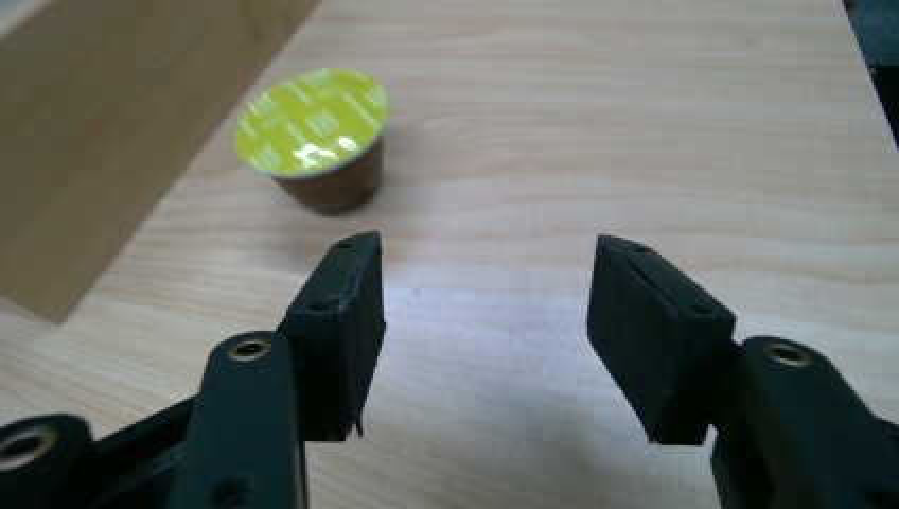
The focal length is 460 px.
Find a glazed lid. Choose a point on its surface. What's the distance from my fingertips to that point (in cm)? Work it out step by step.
Where the fingertips would meet: at (484, 289), depth ≈ 11.2 cm
Glazed lid: at (312, 121), depth ≈ 15.3 cm
Forward = object depth − fingertip depth = 15.3 − 11.2 = 4.1 cm
Right of the fingertips ≈ -5.4 cm
Down from the fingertips ≈ -5.3 cm
Straight-line distance = √(forward² + right² + down²) = √(4.1² + (-5.4)² + (-5.3)²) = 8.6 cm
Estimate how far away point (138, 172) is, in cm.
18.0
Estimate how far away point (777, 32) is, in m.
0.21
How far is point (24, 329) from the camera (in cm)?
16.3
